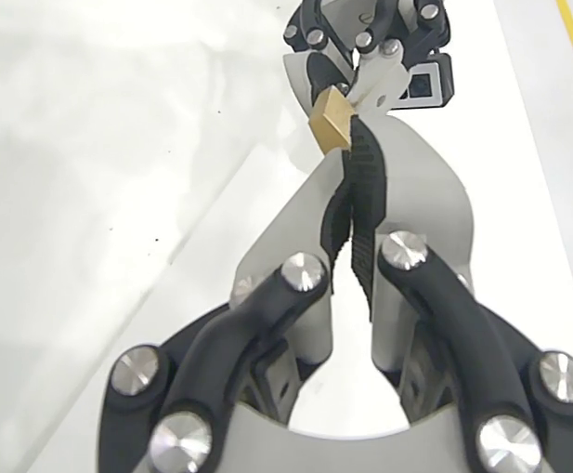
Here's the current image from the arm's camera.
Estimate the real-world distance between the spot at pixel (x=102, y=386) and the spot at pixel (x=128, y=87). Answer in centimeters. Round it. 24 centimeters
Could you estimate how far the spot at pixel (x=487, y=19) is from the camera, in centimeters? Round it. 56 centimeters
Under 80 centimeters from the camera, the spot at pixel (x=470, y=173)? yes
